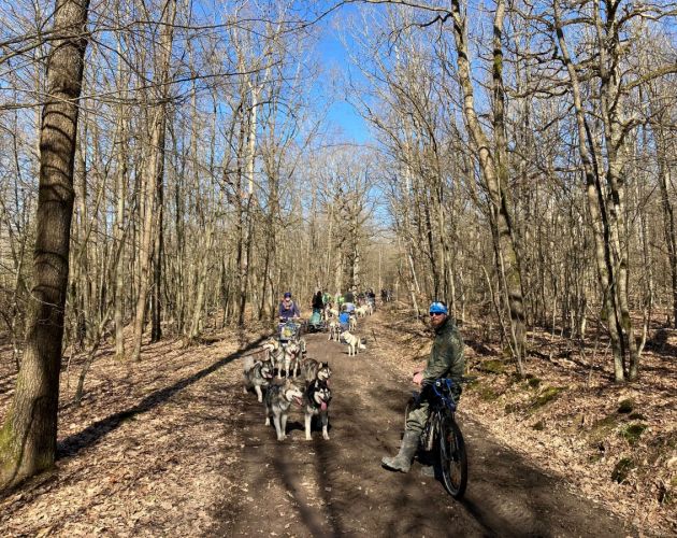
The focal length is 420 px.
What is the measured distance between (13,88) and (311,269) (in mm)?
43913

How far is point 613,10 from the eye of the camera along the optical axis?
27.9ft

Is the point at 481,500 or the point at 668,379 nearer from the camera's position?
the point at 481,500

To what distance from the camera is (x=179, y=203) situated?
20.2 meters

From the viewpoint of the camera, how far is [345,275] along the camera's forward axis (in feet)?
150

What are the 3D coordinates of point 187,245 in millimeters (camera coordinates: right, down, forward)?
(-9326, -1427, 26188)

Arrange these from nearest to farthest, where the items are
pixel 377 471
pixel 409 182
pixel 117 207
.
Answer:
pixel 377 471 < pixel 117 207 < pixel 409 182

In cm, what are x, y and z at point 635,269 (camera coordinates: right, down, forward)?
(1267, 2, 1808)

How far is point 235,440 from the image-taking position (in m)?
6.46

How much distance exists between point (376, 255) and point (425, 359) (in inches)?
2452

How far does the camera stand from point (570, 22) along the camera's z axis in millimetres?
9203

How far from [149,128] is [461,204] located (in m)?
12.9

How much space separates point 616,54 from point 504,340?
7082mm

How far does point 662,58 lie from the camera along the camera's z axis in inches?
437

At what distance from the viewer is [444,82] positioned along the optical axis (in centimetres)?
1410

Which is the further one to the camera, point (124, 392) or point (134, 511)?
point (124, 392)

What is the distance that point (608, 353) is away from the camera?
438 inches

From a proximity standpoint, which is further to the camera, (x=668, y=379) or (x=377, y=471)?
(x=668, y=379)

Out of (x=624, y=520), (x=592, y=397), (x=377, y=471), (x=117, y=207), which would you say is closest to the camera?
(x=624, y=520)

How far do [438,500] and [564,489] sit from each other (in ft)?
5.40

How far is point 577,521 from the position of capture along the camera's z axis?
4.30 metres

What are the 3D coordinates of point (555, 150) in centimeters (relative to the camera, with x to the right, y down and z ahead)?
(520, -285, 1017)

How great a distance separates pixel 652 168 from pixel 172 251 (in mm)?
24994
